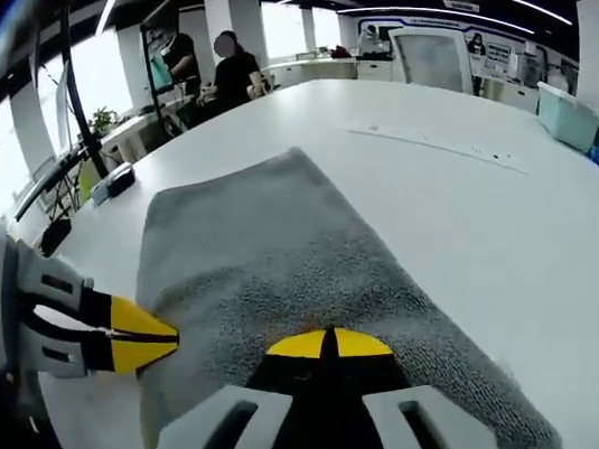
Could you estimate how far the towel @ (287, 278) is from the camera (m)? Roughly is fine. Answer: 0.14 meters
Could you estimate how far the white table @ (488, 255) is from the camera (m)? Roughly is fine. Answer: 0.14 meters
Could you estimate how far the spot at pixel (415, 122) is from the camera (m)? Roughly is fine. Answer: 0.36 meters
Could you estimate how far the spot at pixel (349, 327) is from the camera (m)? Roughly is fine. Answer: 0.12 meters
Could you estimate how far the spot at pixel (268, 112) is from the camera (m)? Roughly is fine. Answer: 0.53 meters
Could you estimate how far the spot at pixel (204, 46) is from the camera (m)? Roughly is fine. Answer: 3.17 meters
